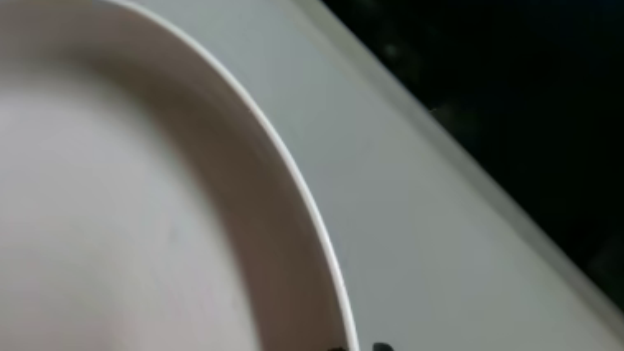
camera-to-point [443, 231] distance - 47.9cm
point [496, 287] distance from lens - 48.4cm
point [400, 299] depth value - 49.8cm
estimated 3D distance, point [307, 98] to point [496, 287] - 24.6cm
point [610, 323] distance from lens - 48.0cm
